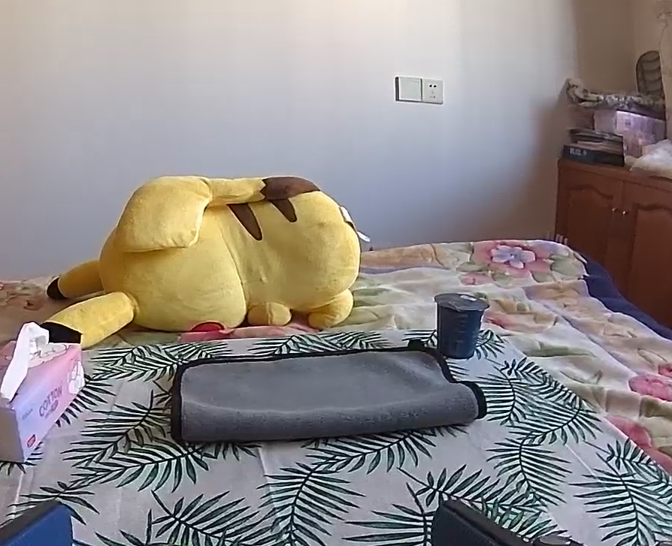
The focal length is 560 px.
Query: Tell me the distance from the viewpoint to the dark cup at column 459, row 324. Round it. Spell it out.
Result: twenty-five inches
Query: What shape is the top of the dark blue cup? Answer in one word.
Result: Round
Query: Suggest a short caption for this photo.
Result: Plush toy and folded towel on a bed
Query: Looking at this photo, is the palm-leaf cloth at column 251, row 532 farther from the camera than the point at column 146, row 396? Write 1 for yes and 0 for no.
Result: 0
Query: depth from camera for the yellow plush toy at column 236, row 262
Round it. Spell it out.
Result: thirty inches
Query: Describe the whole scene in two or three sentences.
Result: A large yellow plush toy lies on a bed with floral bedding against a plain pale wall. In front of it, a grey towel with dark edging, a dark blue cup and a pink tissue pack rest on a white cloth with a green leaf print. A brown wooden cabinet with things piled on top stands in the corner on the right.
